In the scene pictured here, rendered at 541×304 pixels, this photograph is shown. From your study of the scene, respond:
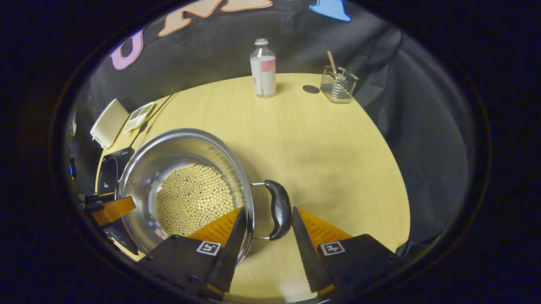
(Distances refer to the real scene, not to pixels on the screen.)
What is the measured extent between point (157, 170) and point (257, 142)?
230 mm

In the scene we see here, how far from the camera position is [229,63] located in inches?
13.86

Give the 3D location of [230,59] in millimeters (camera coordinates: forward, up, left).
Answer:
(337, 373, 139)

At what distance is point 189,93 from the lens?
1.279ft

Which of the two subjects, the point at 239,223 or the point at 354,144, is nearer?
the point at 239,223

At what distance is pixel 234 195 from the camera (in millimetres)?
205

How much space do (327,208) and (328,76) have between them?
39.4cm

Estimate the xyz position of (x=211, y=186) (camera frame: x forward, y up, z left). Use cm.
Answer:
(21.6, -6.2, 10.5)

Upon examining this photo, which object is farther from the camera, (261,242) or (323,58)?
(323,58)

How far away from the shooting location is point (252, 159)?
0.25 m

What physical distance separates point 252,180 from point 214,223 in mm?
130

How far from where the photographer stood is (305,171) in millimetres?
240

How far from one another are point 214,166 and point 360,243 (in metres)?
0.24

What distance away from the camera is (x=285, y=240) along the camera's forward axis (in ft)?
0.58

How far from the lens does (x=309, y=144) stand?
0.27 m

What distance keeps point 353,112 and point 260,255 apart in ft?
1.48

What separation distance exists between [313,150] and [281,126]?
0.307 ft

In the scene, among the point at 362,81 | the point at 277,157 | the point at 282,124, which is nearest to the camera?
the point at 277,157

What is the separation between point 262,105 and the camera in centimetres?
33.4

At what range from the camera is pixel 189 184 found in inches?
8.61

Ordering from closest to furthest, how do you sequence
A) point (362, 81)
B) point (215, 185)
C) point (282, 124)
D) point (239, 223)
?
1. point (239, 223)
2. point (215, 185)
3. point (282, 124)
4. point (362, 81)

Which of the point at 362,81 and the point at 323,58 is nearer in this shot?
the point at 323,58

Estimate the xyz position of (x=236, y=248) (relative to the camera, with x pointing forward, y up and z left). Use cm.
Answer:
(8.8, -9.0, 3.0)
